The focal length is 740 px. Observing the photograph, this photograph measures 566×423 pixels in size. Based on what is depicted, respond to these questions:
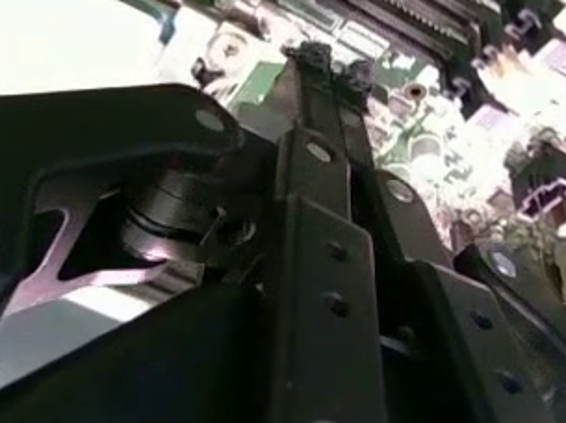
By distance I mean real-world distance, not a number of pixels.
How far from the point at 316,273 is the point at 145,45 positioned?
0.096 meters

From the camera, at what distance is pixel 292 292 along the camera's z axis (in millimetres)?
82

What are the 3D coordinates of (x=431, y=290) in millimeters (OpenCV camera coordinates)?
(19, 10, 96)

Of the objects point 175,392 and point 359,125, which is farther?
point 359,125

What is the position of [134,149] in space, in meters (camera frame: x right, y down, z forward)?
(-0.020, -0.008, 0.097)

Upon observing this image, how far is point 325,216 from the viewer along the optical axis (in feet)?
0.325

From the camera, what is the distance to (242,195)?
4.34 inches

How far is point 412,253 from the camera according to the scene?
10.9cm

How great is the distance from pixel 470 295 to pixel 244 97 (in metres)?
0.091

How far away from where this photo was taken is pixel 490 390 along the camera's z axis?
3.20 inches

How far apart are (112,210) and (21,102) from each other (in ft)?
0.073

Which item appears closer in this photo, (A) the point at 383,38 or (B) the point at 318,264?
(B) the point at 318,264

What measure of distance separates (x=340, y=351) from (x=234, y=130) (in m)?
0.047

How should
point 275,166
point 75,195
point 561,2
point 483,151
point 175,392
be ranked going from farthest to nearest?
point 483,151, point 561,2, point 275,166, point 75,195, point 175,392

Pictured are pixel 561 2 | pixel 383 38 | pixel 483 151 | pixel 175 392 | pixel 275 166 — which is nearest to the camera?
pixel 175 392

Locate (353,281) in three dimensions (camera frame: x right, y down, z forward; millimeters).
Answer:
(8, 8, 89)

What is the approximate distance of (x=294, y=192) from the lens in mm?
105

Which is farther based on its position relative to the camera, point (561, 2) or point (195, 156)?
point (561, 2)

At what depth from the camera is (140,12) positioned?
6.18 inches

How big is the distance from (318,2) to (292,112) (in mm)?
34

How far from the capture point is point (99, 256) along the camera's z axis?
4.18 inches

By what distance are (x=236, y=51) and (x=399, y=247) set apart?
77 mm

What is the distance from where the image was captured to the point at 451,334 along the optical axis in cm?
8.9
